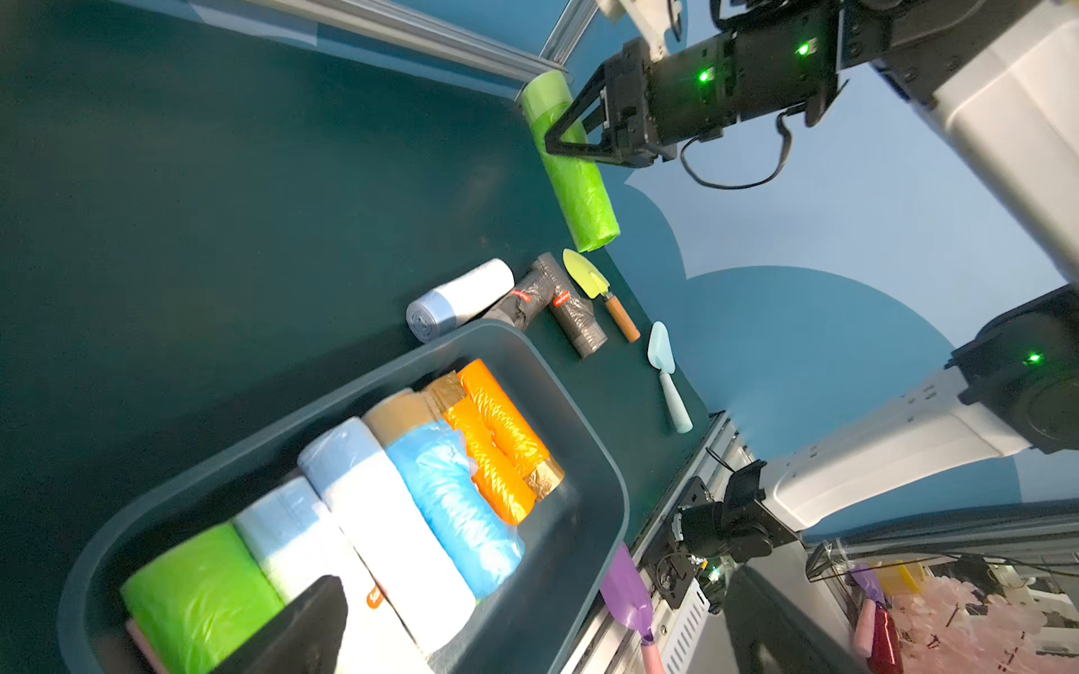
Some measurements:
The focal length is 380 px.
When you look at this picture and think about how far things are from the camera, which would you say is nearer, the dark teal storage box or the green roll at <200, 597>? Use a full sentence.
From the camera's viewpoint, the closer of the dark teal storage box and the green roll at <200, 597> is the green roll.
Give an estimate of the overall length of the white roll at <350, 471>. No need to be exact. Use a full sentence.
At full length, the white roll at <350, 471> measures close to 144mm.
